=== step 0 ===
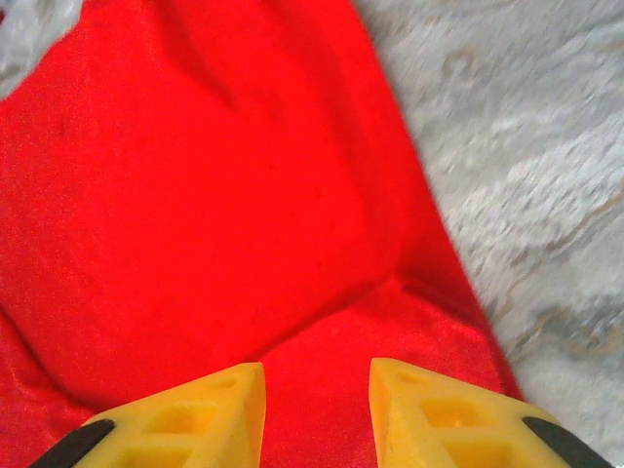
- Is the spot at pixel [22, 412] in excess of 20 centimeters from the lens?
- Yes
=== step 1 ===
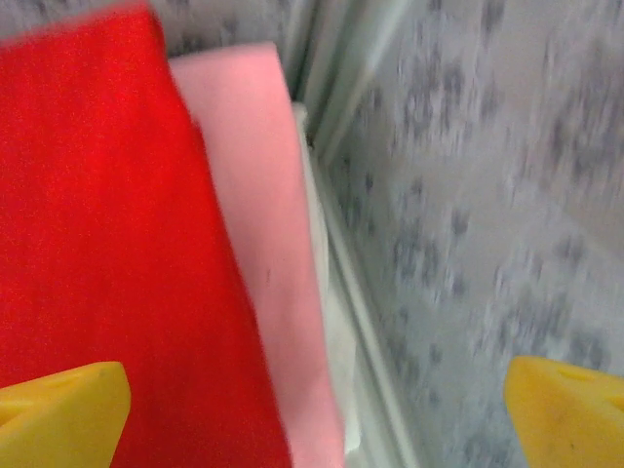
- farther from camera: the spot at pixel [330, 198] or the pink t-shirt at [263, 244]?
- The spot at pixel [330, 198]
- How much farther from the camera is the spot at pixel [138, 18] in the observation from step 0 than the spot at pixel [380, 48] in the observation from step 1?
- 5.3 centimeters
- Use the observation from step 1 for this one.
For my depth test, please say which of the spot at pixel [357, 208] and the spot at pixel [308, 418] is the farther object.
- The spot at pixel [357, 208]
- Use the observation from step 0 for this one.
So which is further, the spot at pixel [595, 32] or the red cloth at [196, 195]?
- The red cloth at [196, 195]
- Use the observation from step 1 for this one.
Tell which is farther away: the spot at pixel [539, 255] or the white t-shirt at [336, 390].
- The white t-shirt at [336, 390]
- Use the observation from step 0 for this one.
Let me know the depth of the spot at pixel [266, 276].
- 22.8 centimeters
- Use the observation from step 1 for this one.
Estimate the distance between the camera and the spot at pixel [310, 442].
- 16.1 centimeters
